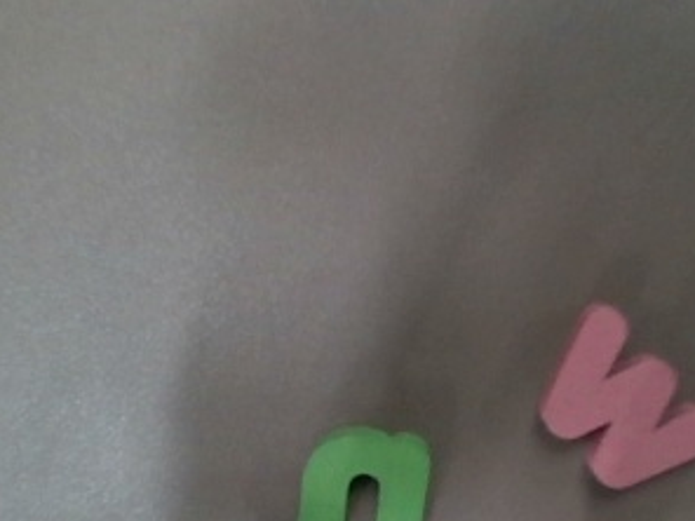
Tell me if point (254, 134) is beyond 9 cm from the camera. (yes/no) yes
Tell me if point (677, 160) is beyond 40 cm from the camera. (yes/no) no
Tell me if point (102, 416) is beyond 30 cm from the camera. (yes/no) no
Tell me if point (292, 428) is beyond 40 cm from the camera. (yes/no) no
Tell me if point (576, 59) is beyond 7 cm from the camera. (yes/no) yes
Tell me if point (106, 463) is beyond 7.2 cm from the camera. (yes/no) yes
